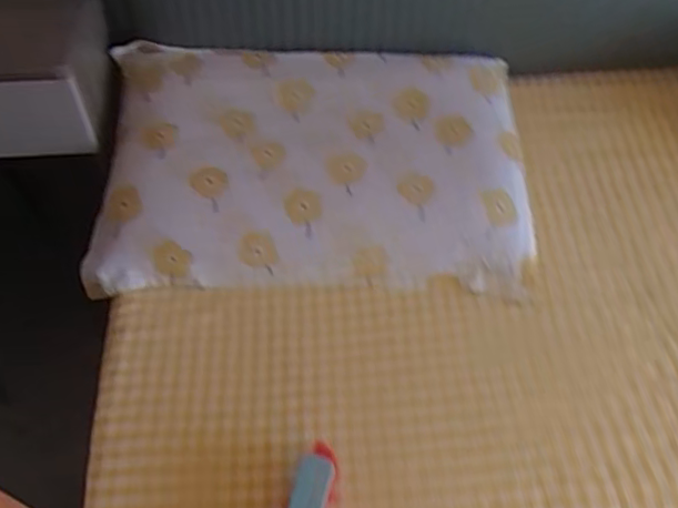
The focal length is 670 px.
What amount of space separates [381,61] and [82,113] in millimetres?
481

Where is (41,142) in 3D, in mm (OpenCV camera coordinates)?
(-451, -169, 985)

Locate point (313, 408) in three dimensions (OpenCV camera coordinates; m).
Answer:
(-0.034, 0.205, 0.886)

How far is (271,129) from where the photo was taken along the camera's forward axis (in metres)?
1.01

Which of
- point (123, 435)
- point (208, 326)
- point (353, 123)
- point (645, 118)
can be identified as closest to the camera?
point (123, 435)

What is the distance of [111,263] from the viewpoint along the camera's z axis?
0.94m

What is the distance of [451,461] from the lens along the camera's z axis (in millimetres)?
840

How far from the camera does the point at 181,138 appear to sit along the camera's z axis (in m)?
1.00

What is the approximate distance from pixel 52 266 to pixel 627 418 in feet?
3.05

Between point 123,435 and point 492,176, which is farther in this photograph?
point 492,176

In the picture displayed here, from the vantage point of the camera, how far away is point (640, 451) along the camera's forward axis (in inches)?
33.09

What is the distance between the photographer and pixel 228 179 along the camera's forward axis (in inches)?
38.46

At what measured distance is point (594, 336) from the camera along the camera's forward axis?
3.106 feet

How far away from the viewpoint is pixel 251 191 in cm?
97.2

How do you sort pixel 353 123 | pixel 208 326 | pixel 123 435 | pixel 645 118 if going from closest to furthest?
pixel 123 435
pixel 208 326
pixel 353 123
pixel 645 118

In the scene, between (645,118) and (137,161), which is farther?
(645,118)

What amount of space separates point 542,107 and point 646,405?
0.55 metres

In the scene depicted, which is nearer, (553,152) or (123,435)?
(123,435)

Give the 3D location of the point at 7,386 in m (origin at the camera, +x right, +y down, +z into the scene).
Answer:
(-0.619, 0.248, 1.208)

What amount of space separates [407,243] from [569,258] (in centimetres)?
24.8

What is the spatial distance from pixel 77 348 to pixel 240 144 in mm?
530

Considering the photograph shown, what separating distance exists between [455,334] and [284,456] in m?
0.29

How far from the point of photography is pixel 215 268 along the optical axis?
96.0cm
